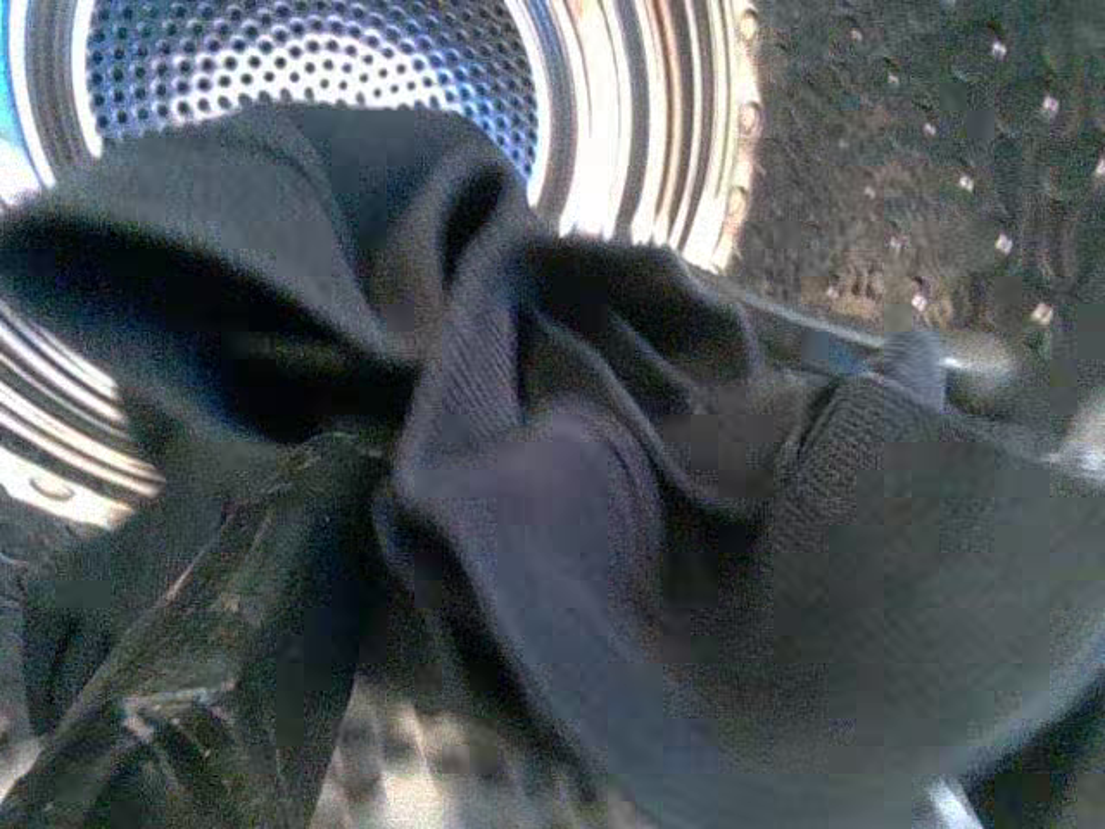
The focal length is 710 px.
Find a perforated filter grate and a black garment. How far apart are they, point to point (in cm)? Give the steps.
Perforated filter grate: pixel (170, 64), depth ≈ 47.5 cm
Black garment: pixel (788, 603), depth ≈ 8.0 cm
Difference in the image plane ≈ 38.9 cm
Depth difference = 47.5 - 8.0 = 39.5 cm
Straight-line distance = √(difference in the image plane² + depth difference²) = √(38.9² + 39.5²) = 55.4 cm
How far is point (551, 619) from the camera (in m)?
0.071
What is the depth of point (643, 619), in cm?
8.2
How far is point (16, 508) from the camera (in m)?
0.404
